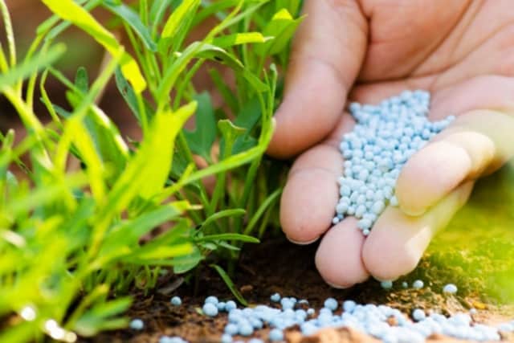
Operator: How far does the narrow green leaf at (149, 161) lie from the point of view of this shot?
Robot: 32.4 cm
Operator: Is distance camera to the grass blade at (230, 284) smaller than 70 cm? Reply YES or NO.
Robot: YES
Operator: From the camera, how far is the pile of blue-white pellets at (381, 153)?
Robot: 42.5 cm
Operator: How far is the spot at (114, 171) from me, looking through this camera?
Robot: 37.3 cm
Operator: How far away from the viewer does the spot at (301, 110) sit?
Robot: 43.8 cm
